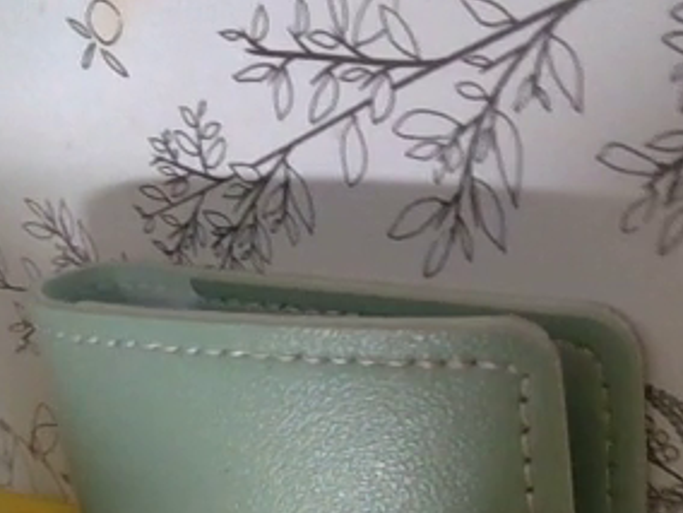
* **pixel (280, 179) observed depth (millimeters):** 110
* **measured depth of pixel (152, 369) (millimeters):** 103
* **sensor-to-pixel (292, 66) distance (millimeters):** 105
